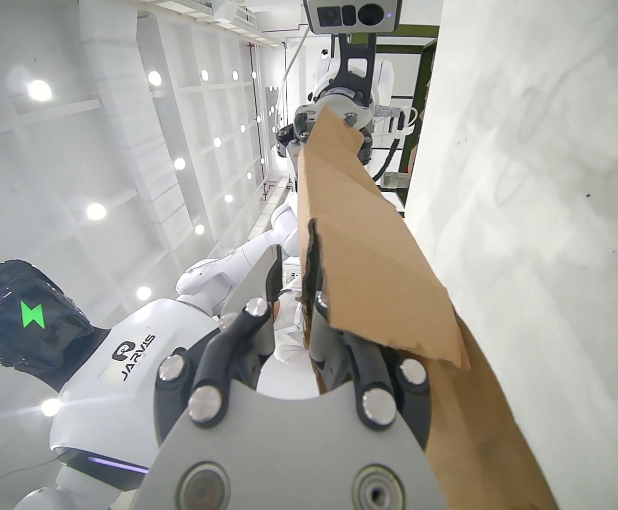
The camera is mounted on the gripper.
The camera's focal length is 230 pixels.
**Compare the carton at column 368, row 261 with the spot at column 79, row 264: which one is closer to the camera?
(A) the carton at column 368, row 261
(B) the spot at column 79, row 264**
A

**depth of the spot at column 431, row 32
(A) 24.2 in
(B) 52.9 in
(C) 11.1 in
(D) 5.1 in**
A

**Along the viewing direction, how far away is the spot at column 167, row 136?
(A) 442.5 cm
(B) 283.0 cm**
A

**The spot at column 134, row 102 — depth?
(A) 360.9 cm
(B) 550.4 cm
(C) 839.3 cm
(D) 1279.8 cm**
A

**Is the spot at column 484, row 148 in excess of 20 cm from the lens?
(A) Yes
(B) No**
A

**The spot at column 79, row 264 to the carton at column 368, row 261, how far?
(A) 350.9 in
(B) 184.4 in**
B

